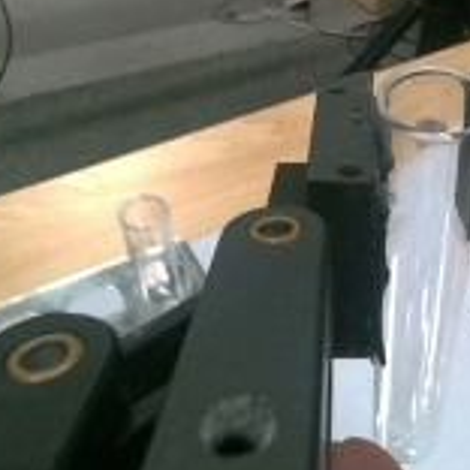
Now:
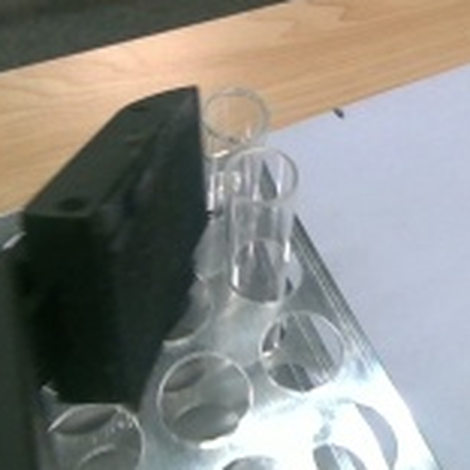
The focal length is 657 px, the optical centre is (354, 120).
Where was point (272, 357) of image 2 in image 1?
hidden
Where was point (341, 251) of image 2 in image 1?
hidden
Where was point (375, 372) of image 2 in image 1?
hidden
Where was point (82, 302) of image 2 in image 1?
on the gripper
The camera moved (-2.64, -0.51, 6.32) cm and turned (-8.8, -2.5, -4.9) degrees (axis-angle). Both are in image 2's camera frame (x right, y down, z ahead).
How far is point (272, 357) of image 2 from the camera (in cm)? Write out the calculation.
In image 1: hidden, so can't triangulate
Estimated depth ≈ 14.6 cm
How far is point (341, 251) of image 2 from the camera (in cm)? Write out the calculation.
In image 1: hidden, so can't triangulate
Estimated depth ≈ 25.3 cm
